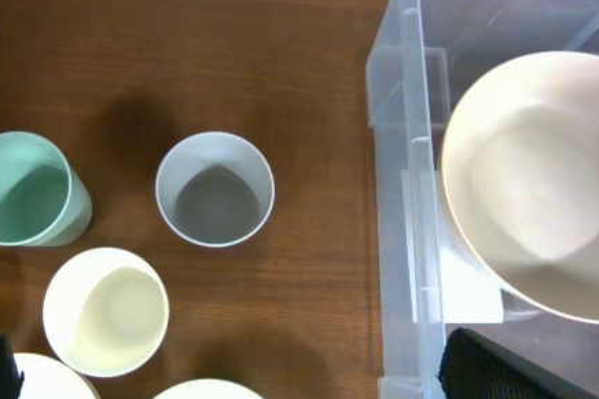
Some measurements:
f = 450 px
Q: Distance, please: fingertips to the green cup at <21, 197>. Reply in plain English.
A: The green cup at <21, 197> sits 316mm from the gripper's fingertips.
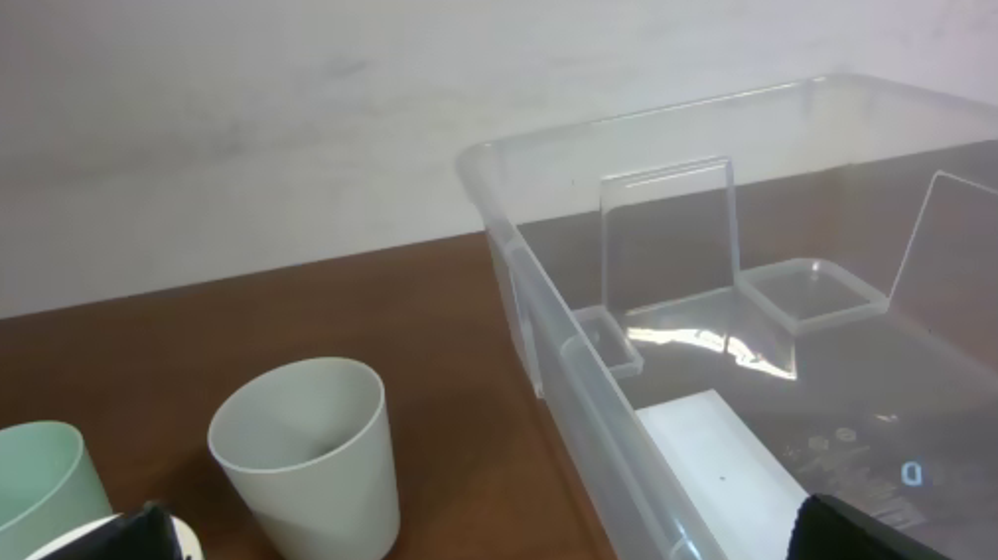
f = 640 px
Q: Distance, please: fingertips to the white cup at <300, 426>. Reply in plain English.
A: The white cup at <300, 426> sits 247mm from the gripper's fingertips.
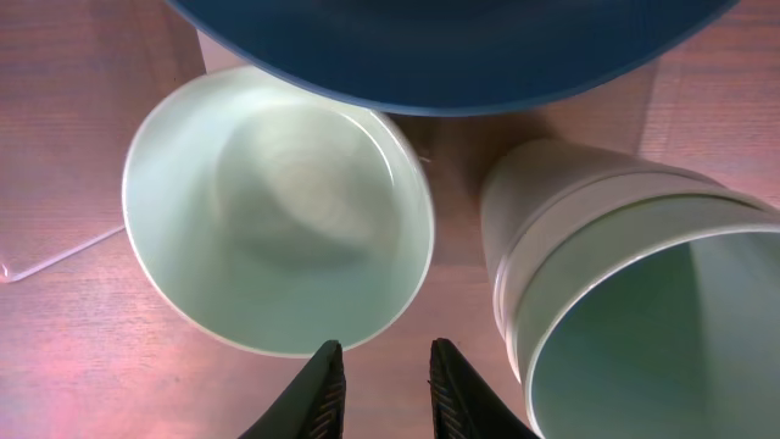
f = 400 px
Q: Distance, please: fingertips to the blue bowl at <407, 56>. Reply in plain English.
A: The blue bowl at <407, 56> sits 94mm from the gripper's fingertips.
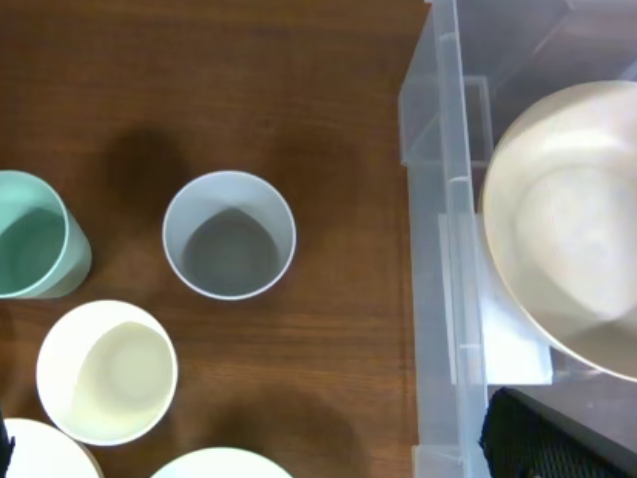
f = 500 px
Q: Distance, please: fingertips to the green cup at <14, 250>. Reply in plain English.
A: The green cup at <14, 250> sits 318mm from the gripper's fingertips.
